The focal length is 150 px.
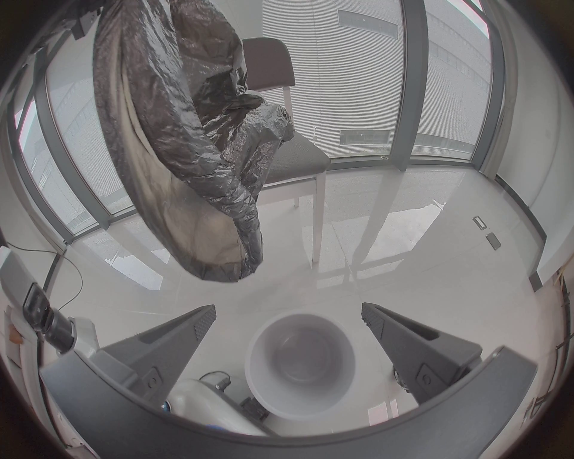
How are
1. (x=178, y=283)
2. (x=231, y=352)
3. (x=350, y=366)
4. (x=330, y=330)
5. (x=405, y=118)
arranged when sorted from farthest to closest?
(x=405, y=118)
(x=178, y=283)
(x=231, y=352)
(x=330, y=330)
(x=350, y=366)

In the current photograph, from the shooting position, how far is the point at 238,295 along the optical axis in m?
0.58

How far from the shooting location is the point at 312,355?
1.333ft

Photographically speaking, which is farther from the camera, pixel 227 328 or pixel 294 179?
pixel 227 328

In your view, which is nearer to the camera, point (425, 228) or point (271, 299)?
point (271, 299)

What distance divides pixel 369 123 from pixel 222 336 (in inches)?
59.90

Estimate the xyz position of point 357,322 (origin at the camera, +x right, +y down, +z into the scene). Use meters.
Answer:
(0.249, 0.326, 0.467)

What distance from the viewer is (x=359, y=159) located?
3.576 ft

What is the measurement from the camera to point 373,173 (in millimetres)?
1061

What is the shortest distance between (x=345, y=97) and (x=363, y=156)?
489mm

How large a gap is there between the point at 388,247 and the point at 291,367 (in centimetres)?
63.5

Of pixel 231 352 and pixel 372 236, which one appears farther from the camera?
pixel 372 236

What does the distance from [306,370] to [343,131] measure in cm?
134.0

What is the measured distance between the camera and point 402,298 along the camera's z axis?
487 millimetres

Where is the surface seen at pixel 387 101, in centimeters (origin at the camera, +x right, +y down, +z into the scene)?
(72.0, -92.6, 78.7)

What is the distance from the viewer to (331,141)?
3.364 feet

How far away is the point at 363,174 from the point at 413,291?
870 mm

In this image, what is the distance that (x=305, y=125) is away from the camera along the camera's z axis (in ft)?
3.03

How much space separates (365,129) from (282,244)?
1.05 metres

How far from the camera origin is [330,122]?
91.9 cm

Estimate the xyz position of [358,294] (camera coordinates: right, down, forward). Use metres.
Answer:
(0.274, 0.246, 0.532)

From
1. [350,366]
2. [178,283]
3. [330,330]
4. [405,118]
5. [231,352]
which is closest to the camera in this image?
[350,366]

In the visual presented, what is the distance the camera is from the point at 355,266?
0.61 m
